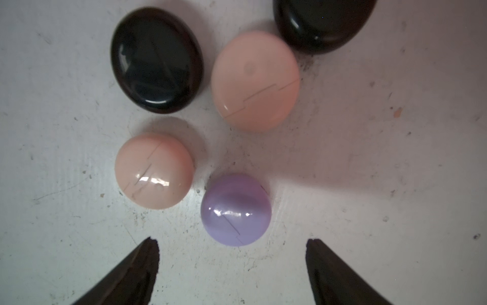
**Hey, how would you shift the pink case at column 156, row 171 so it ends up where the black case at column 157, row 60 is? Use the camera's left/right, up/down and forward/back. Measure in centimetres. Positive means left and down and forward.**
-0.8, -5.6, -1.5

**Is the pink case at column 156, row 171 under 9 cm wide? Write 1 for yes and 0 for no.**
1

